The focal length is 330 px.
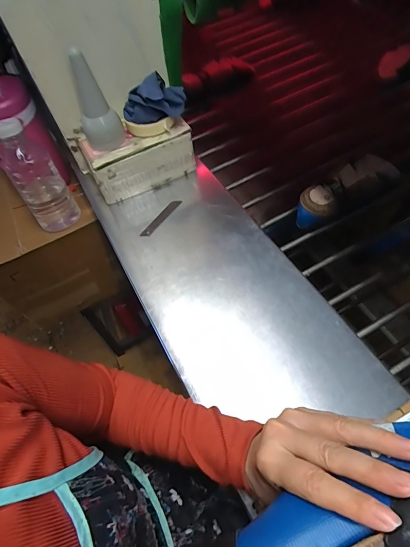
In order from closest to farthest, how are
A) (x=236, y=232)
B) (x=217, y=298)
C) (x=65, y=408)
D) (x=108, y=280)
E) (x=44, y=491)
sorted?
1. (x=44, y=491)
2. (x=65, y=408)
3. (x=217, y=298)
4. (x=236, y=232)
5. (x=108, y=280)

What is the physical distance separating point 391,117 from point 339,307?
0.46m

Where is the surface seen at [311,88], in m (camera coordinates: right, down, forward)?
(0.279, -0.485, 0.869)

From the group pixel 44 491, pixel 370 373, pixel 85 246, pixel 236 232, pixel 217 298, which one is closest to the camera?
pixel 44 491

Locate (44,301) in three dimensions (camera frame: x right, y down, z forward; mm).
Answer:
(-411, 71, 849)

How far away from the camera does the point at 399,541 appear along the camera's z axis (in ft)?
0.55

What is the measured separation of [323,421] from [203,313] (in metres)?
0.27

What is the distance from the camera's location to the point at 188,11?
592 millimetres

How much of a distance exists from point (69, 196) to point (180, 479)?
57.8 cm

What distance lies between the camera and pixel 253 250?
1.806 feet

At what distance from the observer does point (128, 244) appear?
60.3 cm

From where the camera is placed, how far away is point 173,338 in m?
0.47

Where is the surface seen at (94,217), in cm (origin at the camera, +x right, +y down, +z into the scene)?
(-24.5, -12.4, 73.4)

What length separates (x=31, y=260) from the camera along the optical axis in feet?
2.39

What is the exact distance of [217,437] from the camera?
0.993 feet

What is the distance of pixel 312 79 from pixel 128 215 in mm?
637

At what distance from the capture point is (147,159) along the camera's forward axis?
60.4 centimetres

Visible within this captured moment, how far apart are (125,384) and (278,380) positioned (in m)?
0.19

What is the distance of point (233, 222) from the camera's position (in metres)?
0.60

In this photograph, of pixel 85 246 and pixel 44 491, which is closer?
pixel 44 491

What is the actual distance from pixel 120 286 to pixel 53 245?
258 mm

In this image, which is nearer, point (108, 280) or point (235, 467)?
point (235, 467)

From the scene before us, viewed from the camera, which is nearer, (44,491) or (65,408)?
(44,491)
